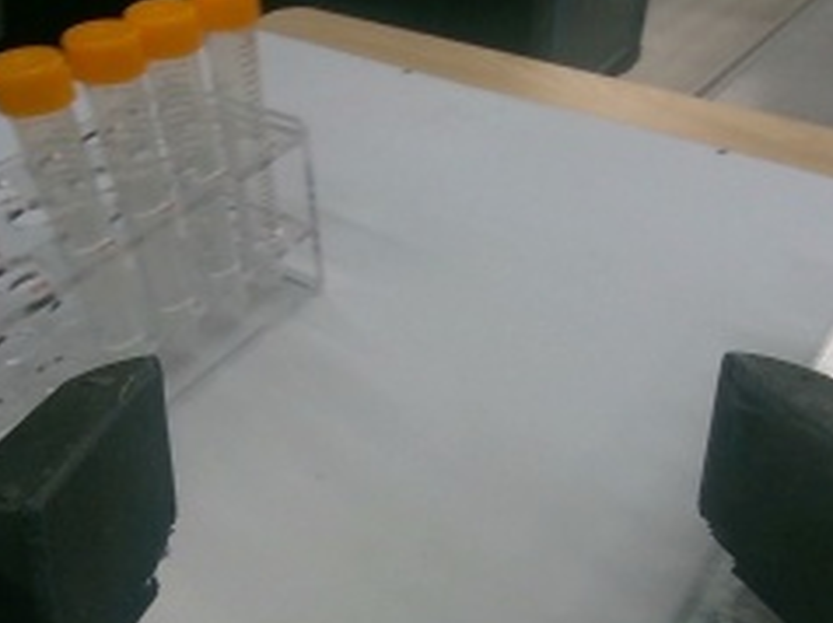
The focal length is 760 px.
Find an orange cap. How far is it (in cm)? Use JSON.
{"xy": [26, 71], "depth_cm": 19.1}
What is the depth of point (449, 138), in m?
0.41
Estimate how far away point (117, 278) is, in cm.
23.4
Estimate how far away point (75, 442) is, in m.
0.08
